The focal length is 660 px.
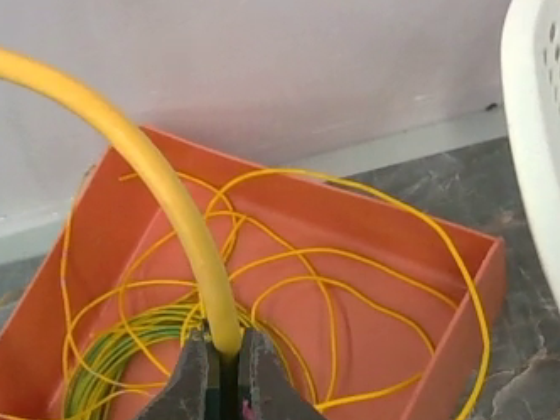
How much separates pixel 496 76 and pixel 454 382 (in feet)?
0.54

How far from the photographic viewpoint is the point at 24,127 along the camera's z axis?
0.34 meters

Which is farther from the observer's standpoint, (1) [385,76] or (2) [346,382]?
(1) [385,76]

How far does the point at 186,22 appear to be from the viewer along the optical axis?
29.7 cm

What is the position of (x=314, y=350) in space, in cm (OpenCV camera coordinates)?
(1.6, 6.7, 31.2)

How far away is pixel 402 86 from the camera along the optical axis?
1.145ft

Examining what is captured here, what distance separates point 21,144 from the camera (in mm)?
357

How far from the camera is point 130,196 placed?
1.178 feet

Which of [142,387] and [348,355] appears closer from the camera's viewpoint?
[348,355]

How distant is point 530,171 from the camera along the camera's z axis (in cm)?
22.8

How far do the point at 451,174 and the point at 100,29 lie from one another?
0.18m

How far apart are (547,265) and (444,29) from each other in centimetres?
14.6

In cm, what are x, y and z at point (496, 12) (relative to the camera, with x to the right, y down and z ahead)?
(9.8, -8.9, 31.0)

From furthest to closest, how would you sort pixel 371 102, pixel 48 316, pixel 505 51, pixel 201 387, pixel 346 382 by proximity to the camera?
1. pixel 371 102
2. pixel 48 316
3. pixel 346 382
4. pixel 505 51
5. pixel 201 387

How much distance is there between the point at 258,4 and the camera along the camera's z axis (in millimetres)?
292

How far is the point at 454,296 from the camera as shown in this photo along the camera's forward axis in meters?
0.30

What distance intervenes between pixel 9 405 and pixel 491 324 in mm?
234

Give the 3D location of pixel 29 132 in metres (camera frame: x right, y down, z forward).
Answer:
(-0.134, -0.041, 0.349)

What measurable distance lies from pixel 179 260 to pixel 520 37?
20.0 centimetres

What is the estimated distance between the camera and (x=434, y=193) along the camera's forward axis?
0.33 metres

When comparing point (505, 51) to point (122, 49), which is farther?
point (122, 49)

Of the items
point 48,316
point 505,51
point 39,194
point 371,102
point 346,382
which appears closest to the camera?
point 505,51

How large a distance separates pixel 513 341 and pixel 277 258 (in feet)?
0.39
